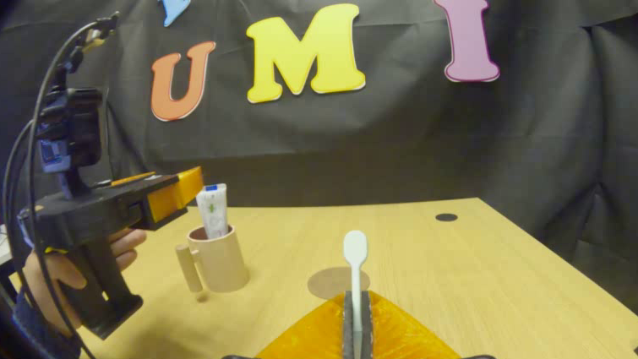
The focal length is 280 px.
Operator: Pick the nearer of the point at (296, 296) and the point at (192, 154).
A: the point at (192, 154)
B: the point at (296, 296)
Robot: B
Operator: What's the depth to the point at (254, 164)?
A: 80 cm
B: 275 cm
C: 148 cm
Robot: A
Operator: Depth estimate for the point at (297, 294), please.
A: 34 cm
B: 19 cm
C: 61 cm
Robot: A
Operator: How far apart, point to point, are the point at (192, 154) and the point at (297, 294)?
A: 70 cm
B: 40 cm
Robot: A
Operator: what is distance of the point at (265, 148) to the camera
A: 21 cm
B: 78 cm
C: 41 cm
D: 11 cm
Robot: B
